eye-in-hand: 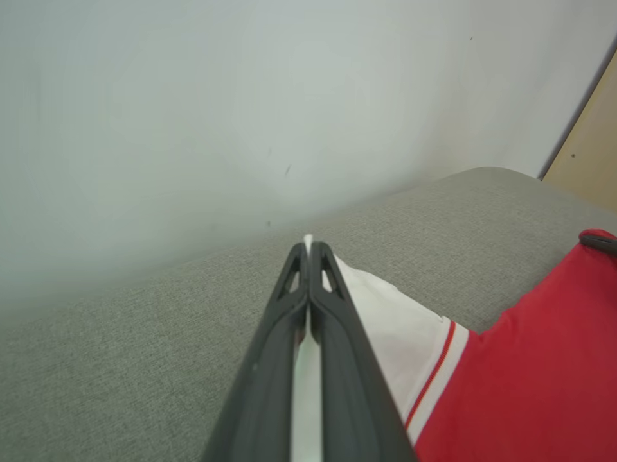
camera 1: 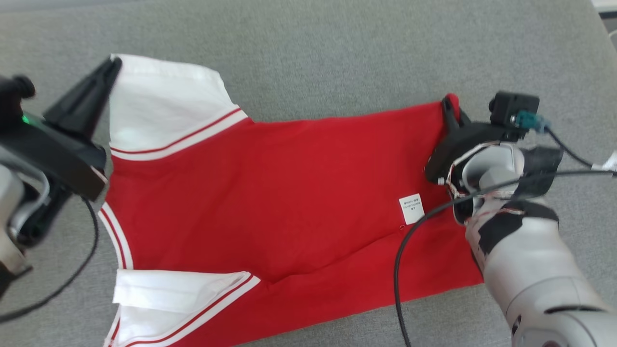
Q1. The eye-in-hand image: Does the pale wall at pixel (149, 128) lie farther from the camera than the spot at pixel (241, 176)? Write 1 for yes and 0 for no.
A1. 0

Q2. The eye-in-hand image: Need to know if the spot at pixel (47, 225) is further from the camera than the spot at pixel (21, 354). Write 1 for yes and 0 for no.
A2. 1

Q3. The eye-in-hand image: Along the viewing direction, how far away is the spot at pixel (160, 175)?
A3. ~35.9 centimetres

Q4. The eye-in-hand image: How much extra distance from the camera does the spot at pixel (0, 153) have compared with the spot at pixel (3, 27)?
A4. ~3.7 centimetres

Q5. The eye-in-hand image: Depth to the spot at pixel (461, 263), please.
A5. ~32.1 centimetres

